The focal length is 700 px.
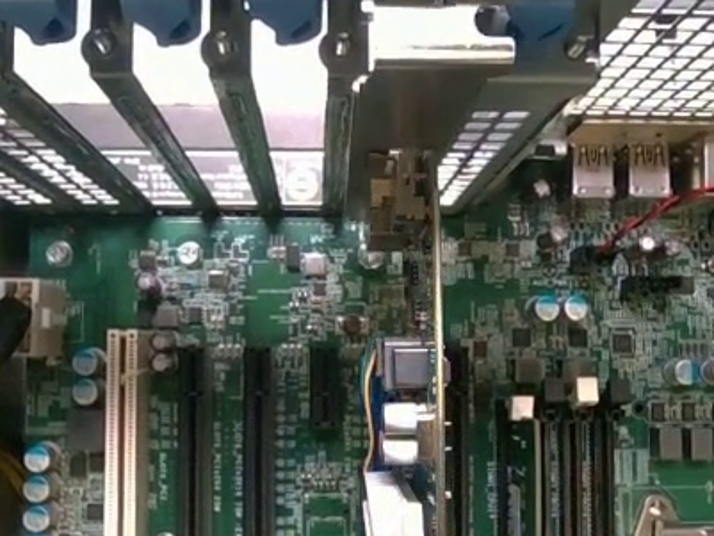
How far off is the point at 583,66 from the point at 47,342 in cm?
16.6

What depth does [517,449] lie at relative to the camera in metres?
0.224

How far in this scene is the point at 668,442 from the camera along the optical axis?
22.1 cm

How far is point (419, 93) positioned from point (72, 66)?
6.3cm

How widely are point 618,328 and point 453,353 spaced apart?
0.185 feet

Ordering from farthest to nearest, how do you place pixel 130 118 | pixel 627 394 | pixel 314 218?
pixel 314 218
pixel 627 394
pixel 130 118

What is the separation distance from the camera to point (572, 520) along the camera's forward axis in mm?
220

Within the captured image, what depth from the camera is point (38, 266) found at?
0.224 meters

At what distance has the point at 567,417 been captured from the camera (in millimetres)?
218

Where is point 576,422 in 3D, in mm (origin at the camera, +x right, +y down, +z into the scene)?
(70, 49, 221)

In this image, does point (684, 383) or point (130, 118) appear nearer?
point (130, 118)

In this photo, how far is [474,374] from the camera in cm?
22.7

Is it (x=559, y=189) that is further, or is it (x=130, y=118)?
(x=559, y=189)

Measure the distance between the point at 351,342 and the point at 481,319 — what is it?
0.043 m

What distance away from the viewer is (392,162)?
169 mm

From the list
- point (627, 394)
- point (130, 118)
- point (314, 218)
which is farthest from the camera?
point (314, 218)

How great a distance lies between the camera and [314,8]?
0.115 m

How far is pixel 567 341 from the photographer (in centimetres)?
23.0

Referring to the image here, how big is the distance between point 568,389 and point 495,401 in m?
0.023

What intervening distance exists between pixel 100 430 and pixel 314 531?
0.245ft

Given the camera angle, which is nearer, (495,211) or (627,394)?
(627,394)

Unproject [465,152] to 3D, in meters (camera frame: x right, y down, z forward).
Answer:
(0.025, -0.027, 0.168)

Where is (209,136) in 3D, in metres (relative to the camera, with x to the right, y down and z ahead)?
(-0.034, -0.030, 0.161)
